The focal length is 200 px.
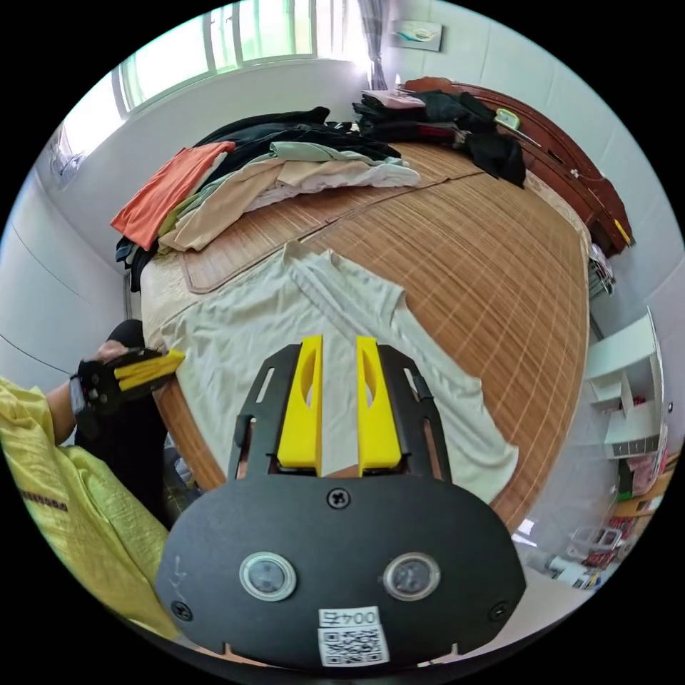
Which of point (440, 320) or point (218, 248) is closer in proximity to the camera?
point (440, 320)

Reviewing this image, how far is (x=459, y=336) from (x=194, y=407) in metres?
0.472

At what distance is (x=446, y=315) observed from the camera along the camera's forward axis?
1.137 feet

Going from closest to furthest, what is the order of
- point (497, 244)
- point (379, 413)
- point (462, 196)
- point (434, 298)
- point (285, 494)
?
1. point (285, 494)
2. point (379, 413)
3. point (434, 298)
4. point (497, 244)
5. point (462, 196)

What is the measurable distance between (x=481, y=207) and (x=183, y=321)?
3.001 feet

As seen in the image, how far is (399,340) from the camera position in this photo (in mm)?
323

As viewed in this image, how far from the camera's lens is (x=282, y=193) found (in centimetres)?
44.3

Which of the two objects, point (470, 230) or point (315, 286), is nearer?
point (315, 286)

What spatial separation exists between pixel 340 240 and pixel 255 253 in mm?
190

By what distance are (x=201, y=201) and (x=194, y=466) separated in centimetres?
59.9

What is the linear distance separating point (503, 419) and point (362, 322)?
1.053 feet

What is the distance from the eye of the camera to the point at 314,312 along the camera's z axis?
0.335m

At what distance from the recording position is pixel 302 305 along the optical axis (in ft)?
1.108

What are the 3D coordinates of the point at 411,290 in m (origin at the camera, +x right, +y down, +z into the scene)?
(0.130, -0.109, 0.360)

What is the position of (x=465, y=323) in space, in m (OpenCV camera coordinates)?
(0.235, -0.047, 0.342)

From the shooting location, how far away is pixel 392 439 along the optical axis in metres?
0.066

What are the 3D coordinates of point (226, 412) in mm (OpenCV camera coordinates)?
(-178, 97, 262)

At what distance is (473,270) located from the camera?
0.387m

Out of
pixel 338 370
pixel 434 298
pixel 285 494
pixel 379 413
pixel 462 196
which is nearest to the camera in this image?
pixel 285 494

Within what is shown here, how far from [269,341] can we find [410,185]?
0.637m

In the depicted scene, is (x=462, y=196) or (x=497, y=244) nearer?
(x=497, y=244)

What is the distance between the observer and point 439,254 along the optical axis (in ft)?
1.300

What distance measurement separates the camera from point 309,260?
362mm
